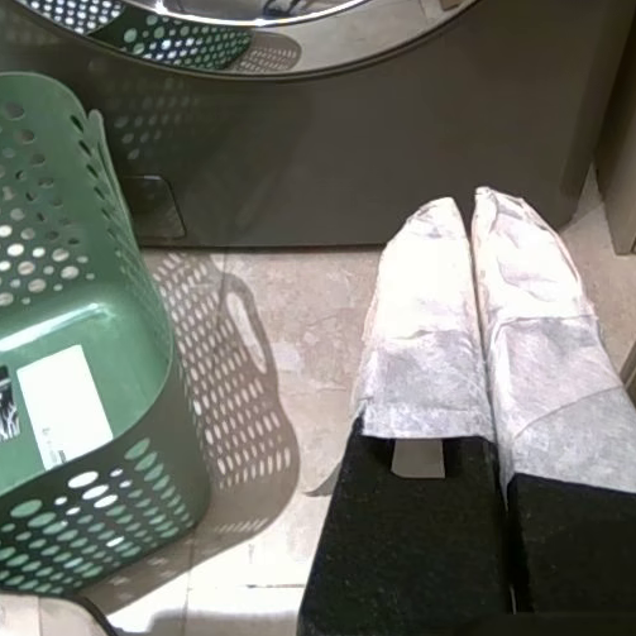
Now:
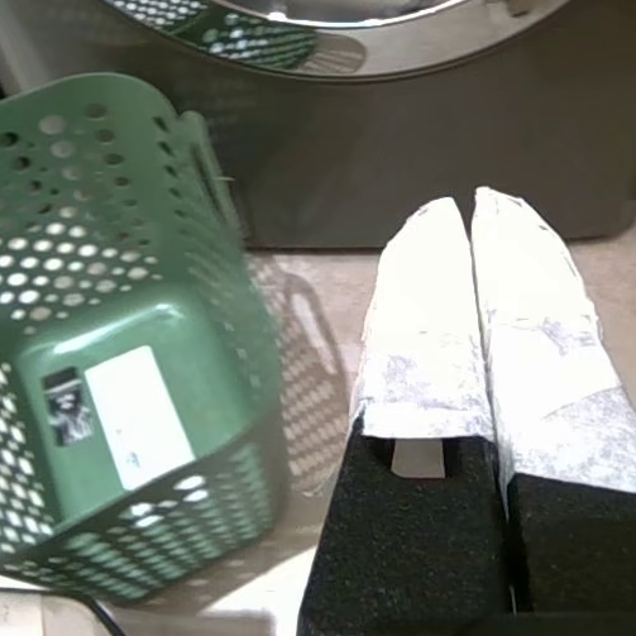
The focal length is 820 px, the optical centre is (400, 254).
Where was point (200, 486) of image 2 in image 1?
[96, 482]
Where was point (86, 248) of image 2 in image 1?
[14, 247]
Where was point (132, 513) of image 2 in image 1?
[23, 510]
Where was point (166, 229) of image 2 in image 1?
[93, 228]
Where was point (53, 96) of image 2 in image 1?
out of view
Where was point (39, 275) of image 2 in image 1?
out of view
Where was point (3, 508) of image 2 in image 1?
out of view
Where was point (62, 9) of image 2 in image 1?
out of view
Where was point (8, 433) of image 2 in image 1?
out of view
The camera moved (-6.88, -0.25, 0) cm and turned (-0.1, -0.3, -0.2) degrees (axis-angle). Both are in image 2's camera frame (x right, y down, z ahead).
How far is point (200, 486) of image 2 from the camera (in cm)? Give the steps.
Match in image 1: (96, 482)
Lens distortion: small
With the camera's turn undone = (96, 482) rotated by (0.1, 0.3, 0.2) degrees = (100, 479)
Disparity in x = 100 - 200 = -100 px
Pixels from centre = 100 - 400 = -300 px
Depth = (focal length * move right - pixels from centre * move ahead) / disparity = (820 * (-6.88) - (-300) * 0) / (-100) = (-5641.6 - 0) / (-100) = -5641.6 / (-100) = 56.4 cm
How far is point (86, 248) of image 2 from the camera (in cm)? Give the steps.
Match in image 1: (14, 247)
Lens distortion: small
With the camera's turn undone = (14, 247) rotated by (0.1, 0.3, 0.2) degrees = (19, 244)
Disparity in x = 19 - 86 = -67 px
Pixels from centre = 19 - 400 = -381 px
Depth = (focal length * move right - pixels from centre * move ahead) / disparity = (820 * (-6.88) - (-381) * 0) / (-67) = (-5641.6 - 0) / (-67) = -5641.6 / (-67) = 84.2 cm
